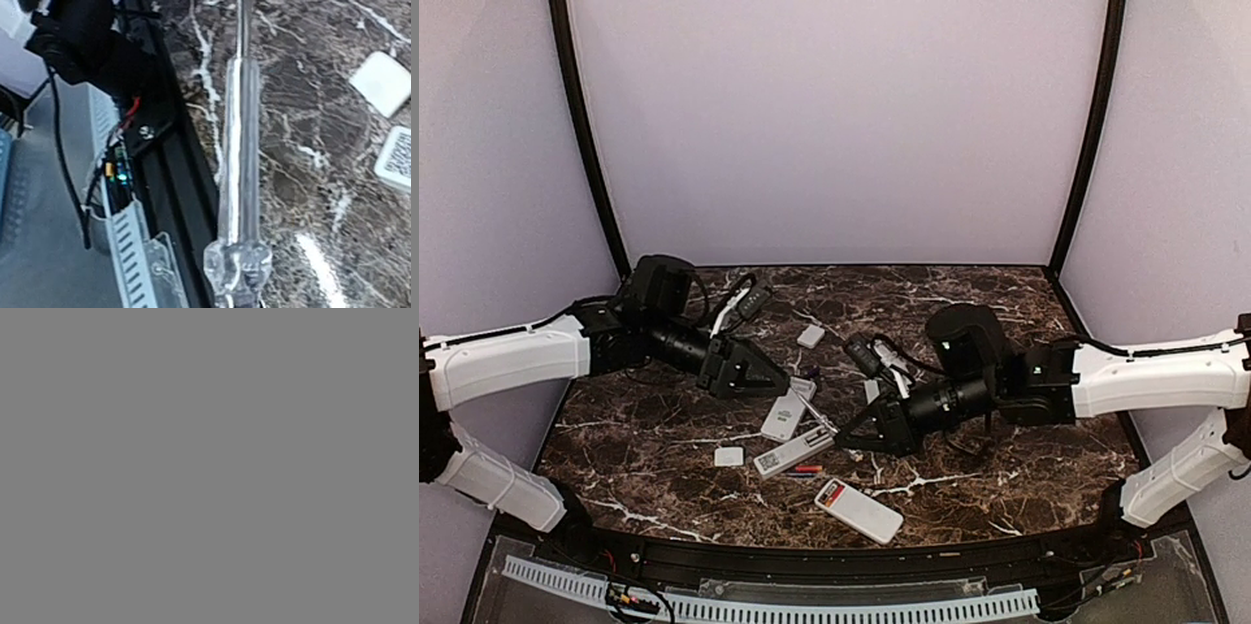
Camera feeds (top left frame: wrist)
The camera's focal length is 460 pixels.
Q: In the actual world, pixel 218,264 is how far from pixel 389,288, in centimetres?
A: Estimated: 20.3 centimetres.
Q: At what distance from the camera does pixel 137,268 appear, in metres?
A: Approximately 0.395 metres.
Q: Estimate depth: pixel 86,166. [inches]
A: I'd estimate 20.4 inches.
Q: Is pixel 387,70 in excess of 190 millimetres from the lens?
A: yes
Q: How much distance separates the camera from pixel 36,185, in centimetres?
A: I'd estimate 58.4 centimetres.
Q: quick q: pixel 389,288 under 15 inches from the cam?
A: yes
